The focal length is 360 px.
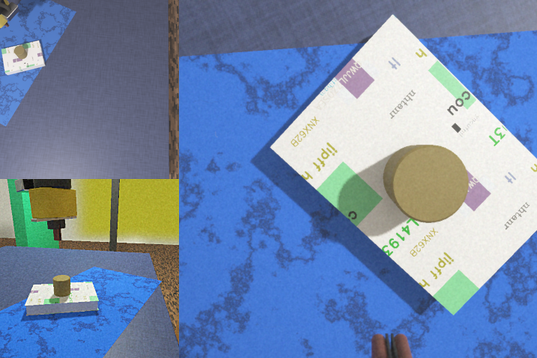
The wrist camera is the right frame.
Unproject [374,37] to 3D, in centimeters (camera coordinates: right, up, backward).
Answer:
(1.1, 9.9, -25.1)

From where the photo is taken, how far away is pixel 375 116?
0.840 ft

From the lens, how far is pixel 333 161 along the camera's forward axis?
0.258m

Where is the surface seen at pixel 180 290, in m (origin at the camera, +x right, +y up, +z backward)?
(-0.145, -0.091, -0.293)

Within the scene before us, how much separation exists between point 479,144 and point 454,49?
8.1 centimetres

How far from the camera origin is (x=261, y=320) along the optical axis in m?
0.297

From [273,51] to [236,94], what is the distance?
0.044 meters

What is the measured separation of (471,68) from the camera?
0.284m

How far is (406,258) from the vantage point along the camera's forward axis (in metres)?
0.267

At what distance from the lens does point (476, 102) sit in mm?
258

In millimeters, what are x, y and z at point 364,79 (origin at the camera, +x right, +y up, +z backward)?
(5, 70, -253)

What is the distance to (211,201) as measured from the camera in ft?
0.941

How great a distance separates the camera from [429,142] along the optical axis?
259 millimetres

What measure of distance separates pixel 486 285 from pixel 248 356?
8.20 inches

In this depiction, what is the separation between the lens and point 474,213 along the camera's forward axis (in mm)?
265

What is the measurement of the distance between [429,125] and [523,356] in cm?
21.8

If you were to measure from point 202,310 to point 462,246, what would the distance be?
21.5 cm

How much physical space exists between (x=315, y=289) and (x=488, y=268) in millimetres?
137
